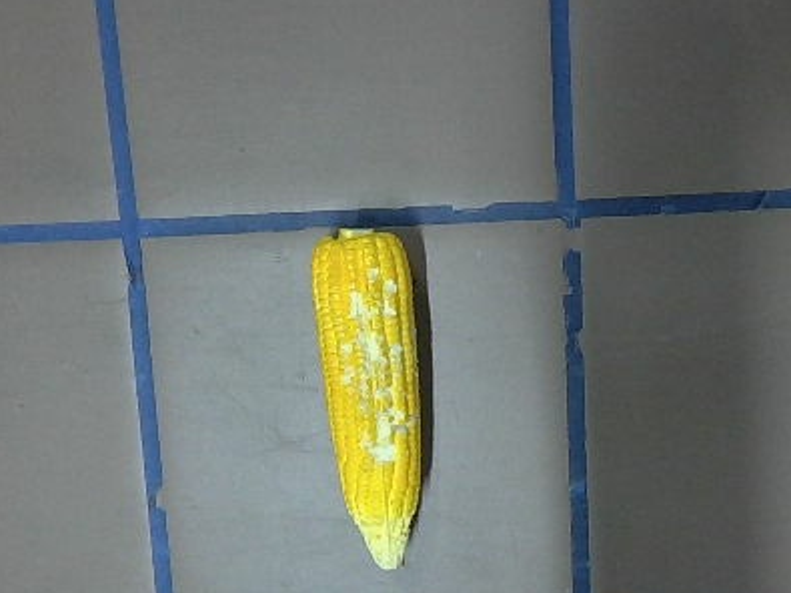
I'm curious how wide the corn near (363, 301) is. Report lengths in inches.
1.8 in.

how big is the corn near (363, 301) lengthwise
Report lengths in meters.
0.180 m.

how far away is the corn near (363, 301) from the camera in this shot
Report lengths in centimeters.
45.6 cm.

